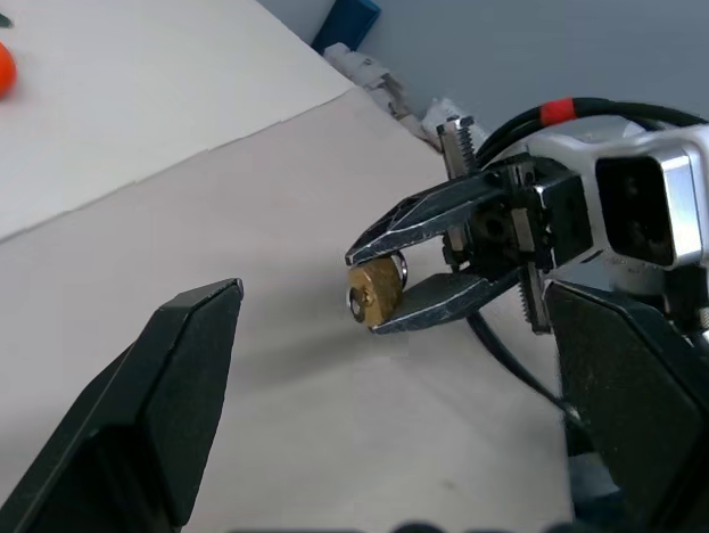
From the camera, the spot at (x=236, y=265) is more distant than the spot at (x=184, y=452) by 215 millimeters.
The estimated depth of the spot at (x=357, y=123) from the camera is 560 millimeters.
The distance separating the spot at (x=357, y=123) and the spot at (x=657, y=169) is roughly 453 millimeters.
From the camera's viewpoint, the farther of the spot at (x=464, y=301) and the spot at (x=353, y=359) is the spot at (x=353, y=359).
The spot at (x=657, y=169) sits 140 millimeters from the camera.
